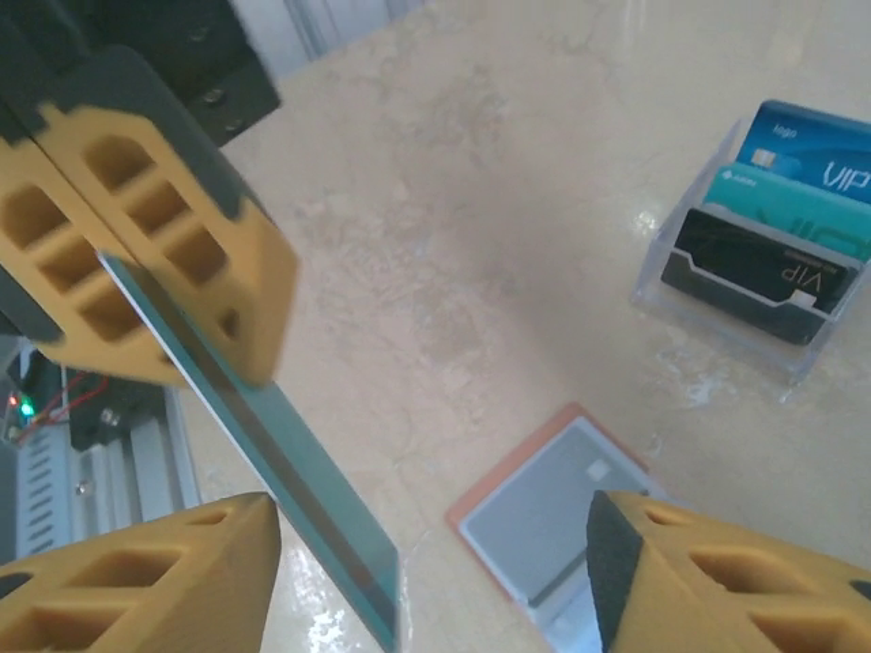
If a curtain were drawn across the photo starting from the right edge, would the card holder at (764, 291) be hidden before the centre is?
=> Yes.
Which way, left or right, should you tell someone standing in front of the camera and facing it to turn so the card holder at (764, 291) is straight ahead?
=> Left.
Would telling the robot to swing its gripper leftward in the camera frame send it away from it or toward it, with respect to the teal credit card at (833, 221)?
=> Away from it.
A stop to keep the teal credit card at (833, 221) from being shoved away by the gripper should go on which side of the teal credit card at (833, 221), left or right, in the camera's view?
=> Right.
